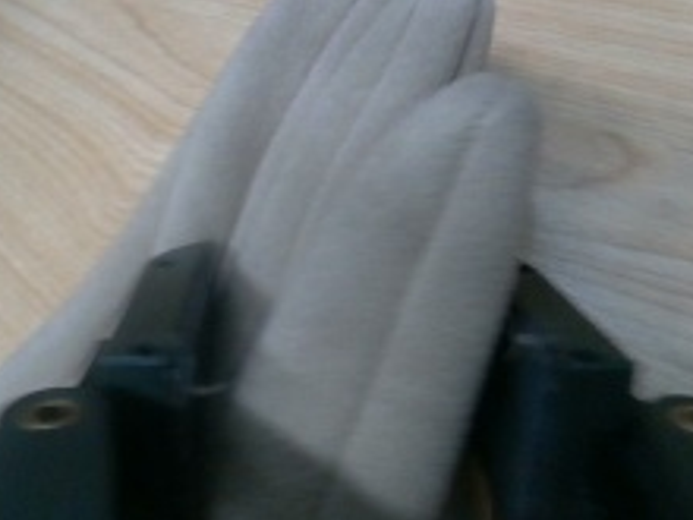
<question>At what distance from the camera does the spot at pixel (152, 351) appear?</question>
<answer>7.2 cm</answer>
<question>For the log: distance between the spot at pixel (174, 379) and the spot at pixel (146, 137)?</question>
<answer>10.1 cm</answer>
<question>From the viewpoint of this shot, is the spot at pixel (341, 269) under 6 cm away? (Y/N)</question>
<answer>N</answer>
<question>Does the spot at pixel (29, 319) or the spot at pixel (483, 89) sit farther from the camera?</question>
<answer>The spot at pixel (29, 319)</answer>
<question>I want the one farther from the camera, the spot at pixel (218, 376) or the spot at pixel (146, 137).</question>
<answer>The spot at pixel (146, 137)</answer>
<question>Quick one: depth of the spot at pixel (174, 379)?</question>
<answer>7.0 cm</answer>
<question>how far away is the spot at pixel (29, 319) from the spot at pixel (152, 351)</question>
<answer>8.5 cm</answer>
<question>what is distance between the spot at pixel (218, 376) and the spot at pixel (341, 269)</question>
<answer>2.1 cm</answer>
